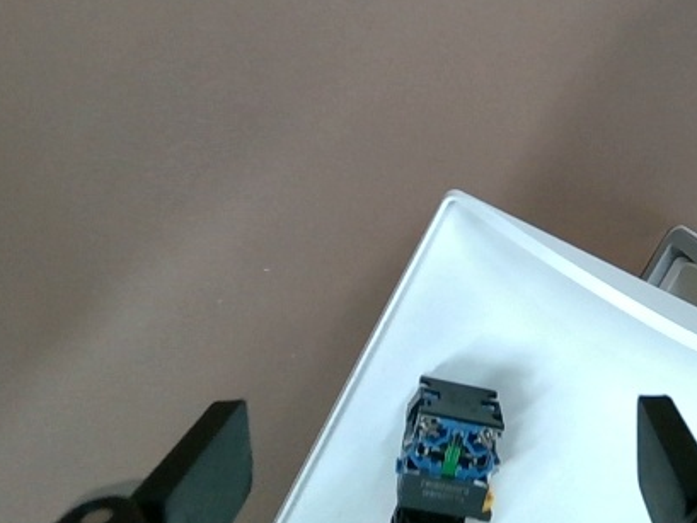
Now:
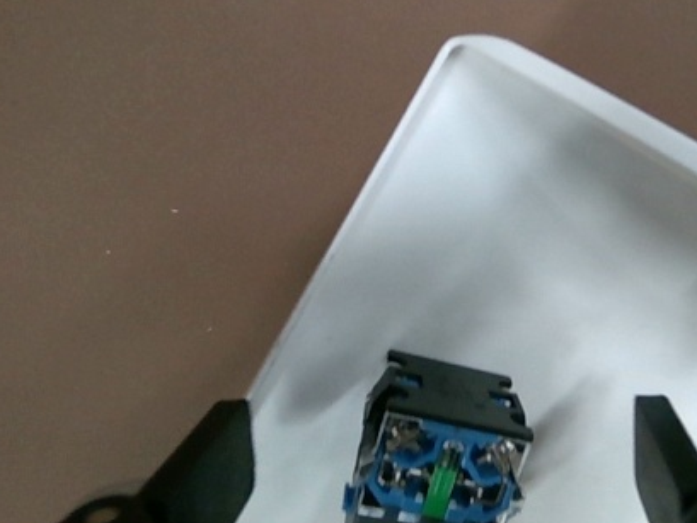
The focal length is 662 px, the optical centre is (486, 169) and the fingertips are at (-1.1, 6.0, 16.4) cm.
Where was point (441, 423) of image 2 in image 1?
[450, 420]
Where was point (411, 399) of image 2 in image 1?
[433, 406]
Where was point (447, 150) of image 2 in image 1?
[452, 259]
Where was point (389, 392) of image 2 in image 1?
[420, 402]
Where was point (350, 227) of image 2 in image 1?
[398, 304]
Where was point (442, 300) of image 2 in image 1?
[454, 344]
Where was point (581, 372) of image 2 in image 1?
[543, 387]
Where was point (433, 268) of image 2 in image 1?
[447, 327]
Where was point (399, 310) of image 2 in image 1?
[430, 351]
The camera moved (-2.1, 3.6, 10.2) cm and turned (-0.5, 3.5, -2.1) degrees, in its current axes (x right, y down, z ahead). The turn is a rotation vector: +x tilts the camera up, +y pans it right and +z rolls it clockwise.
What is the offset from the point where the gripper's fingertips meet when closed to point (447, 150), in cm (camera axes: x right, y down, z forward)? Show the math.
Same point in image 1: (452, 259)
Lens distortion: small
Corrected for the turn = (452, 259) rotated by (0.5, -3.5, 2.1) degrees = (408, 252)
Parallax in y = 252 - 150 = 102 px
Pixels from centre = 252 - 169 = 83 px
Depth = (focal length * move down - pixels from centre * move ahead) / parallax = (662 * 3.6 - 83 * 10.2) / 102 = (2383.2 - 846.6) / 102 = 1536.6 / 102 = 15.1 cm
Right of the camera = (x - centre x) * depth / focal length = (447 - 486) * 15.1 / 662 = -0.9 cm
Down from the camera = (y - centre y) * depth / focal length = (150 - 169) * 15.1 / 662 = -0.4 cm
From the fingertips = (right, down, depth) - fingertips = (-0.9, -0.4, 15.1) - (-1.1, 6.0, 16.4) = (0.2, -6.4, -1.3) cm
Is that point where the fingertips would close? no
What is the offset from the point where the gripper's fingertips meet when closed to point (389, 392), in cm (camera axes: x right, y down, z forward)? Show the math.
Same point in image 1: (420, 402)
Lens distortion: small, but the shift is too small to rely on once the turn is undone
Depth ~ 14.7 cm
Right of the camera = (x - centre x) * depth / focal length = (389 - 486) * 14.7 / 662 = -2.2 cm
Down from the camera = (y - centre y) * depth / focal length = (392 - 169) * 14.7 / 662 = 5.0 cm
From the fingertips = (right, down, depth) - fingertips = (-2.2, 5.0, 14.7) - (-1.1, 6.0, 16.4) = (-1.1, -1.0, -1.7) cm
Is that point where the fingertips would close? maybe
